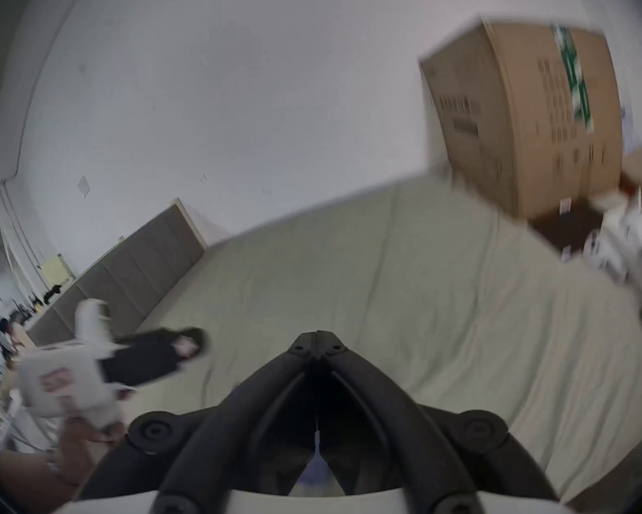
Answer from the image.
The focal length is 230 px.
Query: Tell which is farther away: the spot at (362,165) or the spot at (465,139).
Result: spot at (362,165)
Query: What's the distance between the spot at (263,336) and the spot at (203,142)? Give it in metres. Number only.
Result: 1.083
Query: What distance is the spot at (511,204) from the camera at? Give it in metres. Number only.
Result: 0.487
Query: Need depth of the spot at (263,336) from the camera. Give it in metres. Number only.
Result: 0.543
